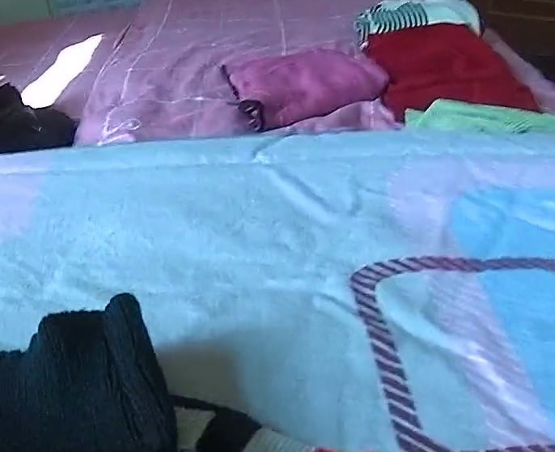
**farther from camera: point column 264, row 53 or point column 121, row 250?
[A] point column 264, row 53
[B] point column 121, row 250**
[A]

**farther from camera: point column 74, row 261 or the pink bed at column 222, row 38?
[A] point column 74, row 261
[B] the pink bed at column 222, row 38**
[B]

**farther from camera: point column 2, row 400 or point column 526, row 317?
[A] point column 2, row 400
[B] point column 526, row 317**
[B]

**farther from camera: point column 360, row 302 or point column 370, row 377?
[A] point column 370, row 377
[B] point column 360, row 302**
[B]

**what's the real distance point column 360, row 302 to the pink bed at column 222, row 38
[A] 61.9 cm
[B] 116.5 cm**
[B]

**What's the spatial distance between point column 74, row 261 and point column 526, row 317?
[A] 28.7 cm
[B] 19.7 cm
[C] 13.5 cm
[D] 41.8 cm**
[B]

